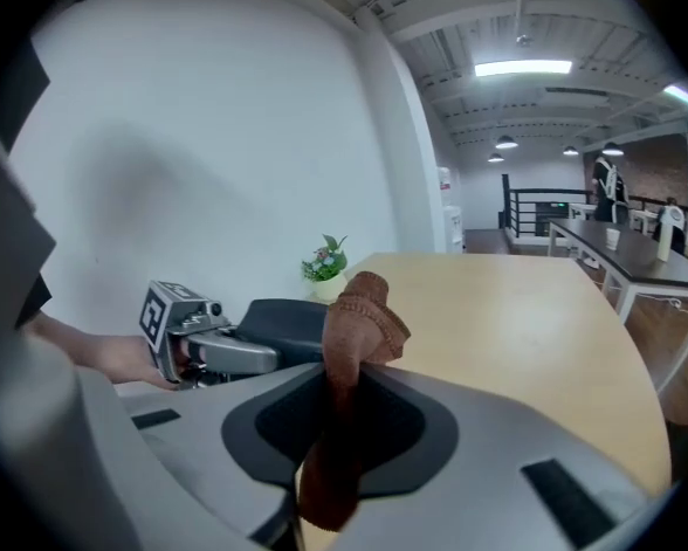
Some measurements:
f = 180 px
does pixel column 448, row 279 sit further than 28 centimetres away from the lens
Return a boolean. True
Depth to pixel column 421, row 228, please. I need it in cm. The camera is 128.8 centimetres from pixel column 421, row 228.
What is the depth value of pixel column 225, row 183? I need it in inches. Roughly 17.7 inches from the viewpoint.
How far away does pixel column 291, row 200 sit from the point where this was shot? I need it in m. That's 0.635 metres.
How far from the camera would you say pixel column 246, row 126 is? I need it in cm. Maybe 45.7 centimetres.
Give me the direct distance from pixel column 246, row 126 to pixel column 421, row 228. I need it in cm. ~127.6 centimetres
